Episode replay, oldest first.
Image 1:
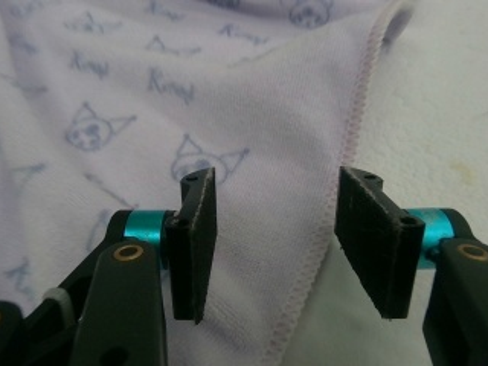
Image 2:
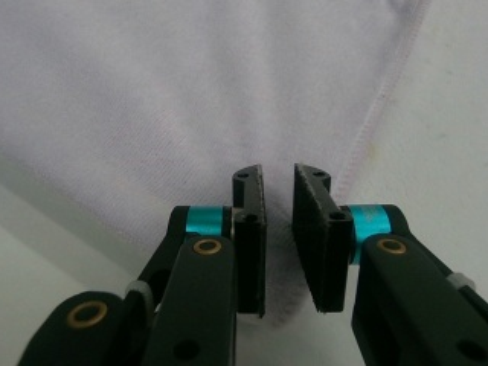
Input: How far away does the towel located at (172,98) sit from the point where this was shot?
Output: roughly 14.6 cm
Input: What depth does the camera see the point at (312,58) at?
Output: roughly 16.8 cm
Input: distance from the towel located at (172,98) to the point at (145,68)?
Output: roughly 2.4 cm
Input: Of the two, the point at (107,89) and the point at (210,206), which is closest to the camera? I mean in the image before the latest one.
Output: the point at (210,206)
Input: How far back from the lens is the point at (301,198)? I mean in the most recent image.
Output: roughly 9.3 cm
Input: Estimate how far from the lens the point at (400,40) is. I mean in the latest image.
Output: roughly 18.4 cm
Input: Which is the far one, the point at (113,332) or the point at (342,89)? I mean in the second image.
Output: the point at (342,89)
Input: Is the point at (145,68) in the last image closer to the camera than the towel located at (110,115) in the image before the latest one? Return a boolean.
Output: false
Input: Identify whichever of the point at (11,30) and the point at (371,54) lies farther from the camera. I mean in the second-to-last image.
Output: the point at (11,30)
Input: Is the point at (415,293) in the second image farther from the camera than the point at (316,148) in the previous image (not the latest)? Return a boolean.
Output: false
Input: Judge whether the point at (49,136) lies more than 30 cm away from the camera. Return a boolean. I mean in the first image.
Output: false
